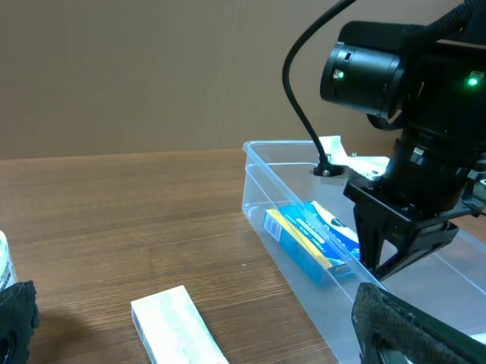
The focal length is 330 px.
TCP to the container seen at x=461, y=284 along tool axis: 0.151 metres
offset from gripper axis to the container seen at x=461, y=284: 0.237 metres to the right; 0.138 metres down
